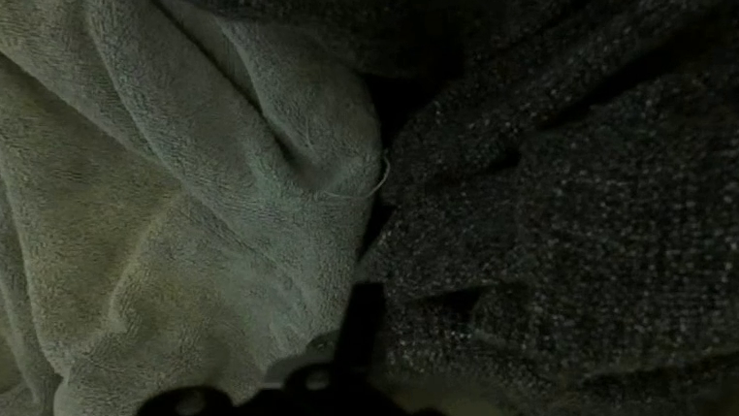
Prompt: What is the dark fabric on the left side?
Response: The dark fabric is on the right.

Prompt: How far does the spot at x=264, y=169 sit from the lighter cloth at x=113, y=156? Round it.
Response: about 4 in

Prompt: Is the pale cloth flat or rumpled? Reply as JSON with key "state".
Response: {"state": "rumpled"}

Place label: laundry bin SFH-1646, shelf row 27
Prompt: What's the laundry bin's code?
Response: SFH-1646

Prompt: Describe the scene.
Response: A pale grey-green, towel-like cloth lies in loose folds on the left, next to a dark, speckled woven fabric on the right. A thin loose thread curls near where they meet. The view is dim, and black parts, probably of the gripper, show along the bottom edge.

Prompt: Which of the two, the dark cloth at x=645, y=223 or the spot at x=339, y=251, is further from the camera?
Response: the spot at x=339, y=251

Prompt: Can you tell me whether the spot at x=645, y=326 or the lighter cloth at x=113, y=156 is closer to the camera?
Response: the spot at x=645, y=326

